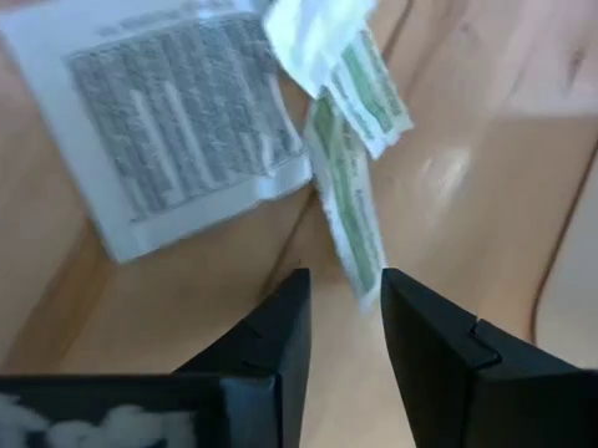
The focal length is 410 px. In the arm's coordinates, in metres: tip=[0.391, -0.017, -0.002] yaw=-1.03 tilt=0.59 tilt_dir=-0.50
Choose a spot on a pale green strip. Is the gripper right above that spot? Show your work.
Pale green strip: pixel (345, 230)
Spot straight below the gripper: (338, 283)
Error right in the image ≈ 0.001 m
Error up in the image ≈ 0.015 m
Image right, in the arm's axes = (cos(yaw), sin(yaw)) = (cos(-1.03), sin(-1.03)) = (0.515, -0.857)
Image up, in the arm's axes = (-sin(yaw), cos(yaw)) = (0.857, 0.515)
Move = error right × image right + error up × image up = 0.001 × (0.515, -0.857) + 0.015 × (0.857, 0.515) = (0.013, 0.007) m
Target = tip + move = (0.391, -0.017) + (0.013, 0.007) = (0.404, -0.010) m
Length of the move = √(0.013² + 0.007²) = 0.015 m
Lined up (within 0.02 m)? 0.015 < 0.02, so yes
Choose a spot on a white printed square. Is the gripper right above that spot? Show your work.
White printed square: pixel (176, 118)
Spot straight below the gripper: (338, 283)
Error right in the image ≈ -0.045 m
Error up in the image ≈ 0.042 m
Image right, in the arm's axes = (cos(yaw), sin(yaw)) = (cos(-1.03), sin(-1.03)) = (0.515, -0.857)
Image up, in the arm's axes = (-sin(yaw), cos(yaw)) = (0.857, 0.515)
Move = error right × image right + error up × image up = -0.045 × (0.515, -0.857) + 0.042 × (0.857, 0.515) = (0.013, 0.060) m
Target = tip + move = (0.391, -0.017) + (0.013, 0.060) = (0.404, 0.043) m
Length of the move = √(0.013² + 0.060²) = 0.061 m
Lined up (within 0.02 m)? 0.061 ≥ 0.02, so no
